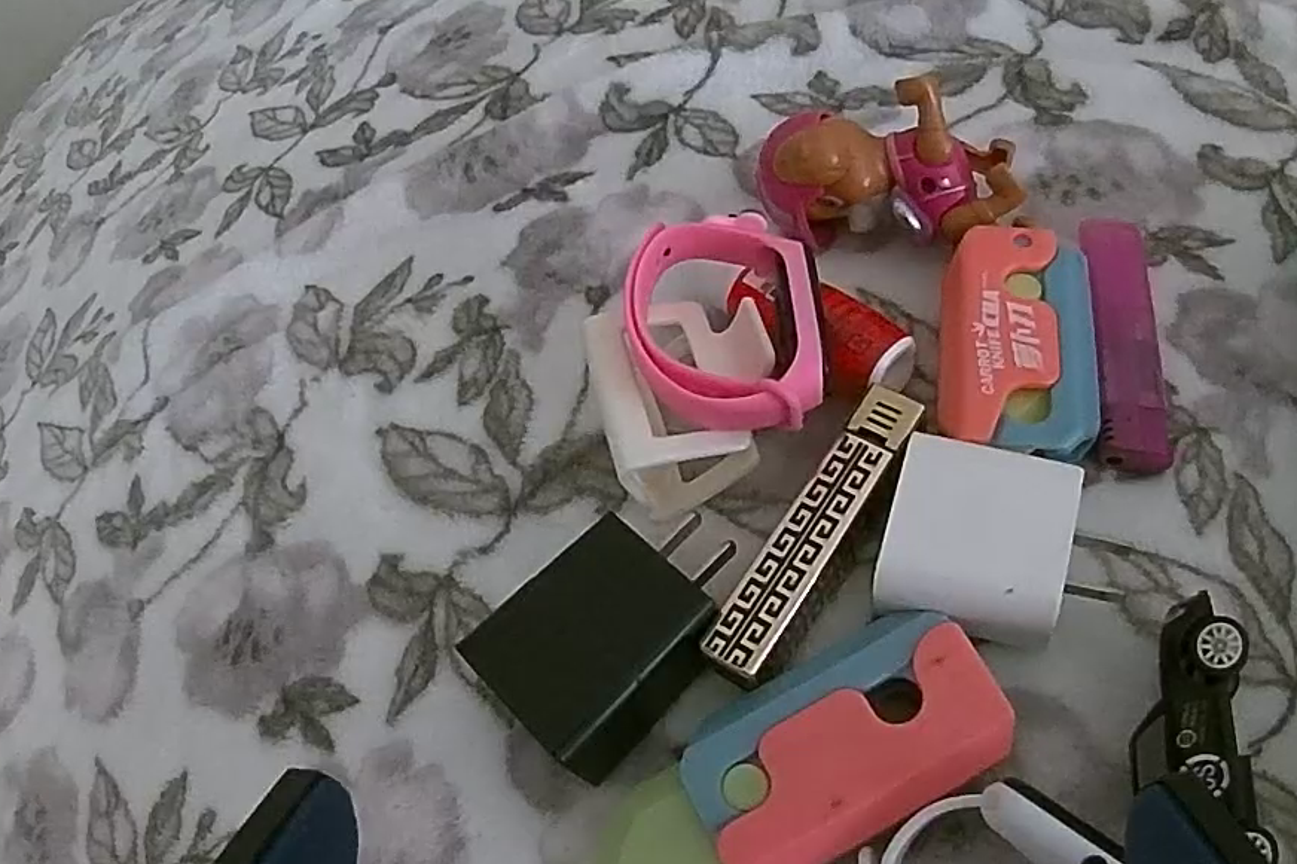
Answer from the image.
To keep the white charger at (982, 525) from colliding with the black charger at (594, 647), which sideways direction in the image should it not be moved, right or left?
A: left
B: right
A
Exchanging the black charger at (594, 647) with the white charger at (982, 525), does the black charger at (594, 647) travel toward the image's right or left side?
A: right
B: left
A
